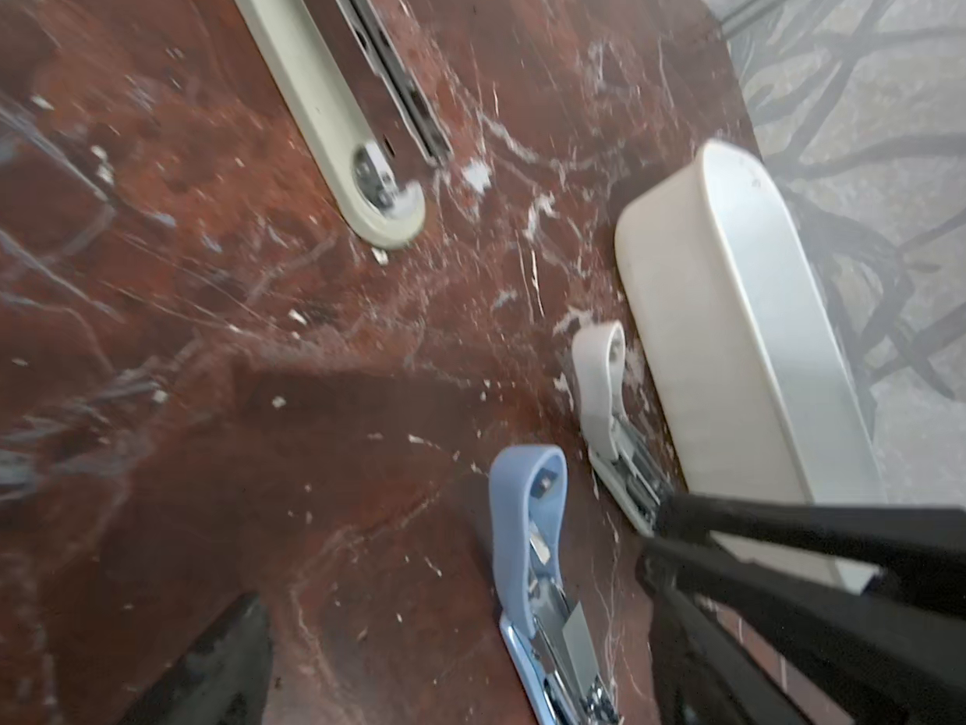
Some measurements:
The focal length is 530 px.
In the approach direction, what's the distance between the fingertips and the small blue stapler at x=529, y=586, in inches? Answer in JSON.

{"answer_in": 2.2}

The small blue stapler at x=529, y=586 sits on which side of the fingers, left or right? Answer in JSON.

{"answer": "right"}

The white stapler at x=603, y=406, left or right of the fingertips, and how much, in inches? Answer in JSON. Use signs: + is right.

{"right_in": 2.4}

Depth to the white stapler at x=603, y=406, please. (Unit: inches) Answer in JSON.

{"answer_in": 8.5}

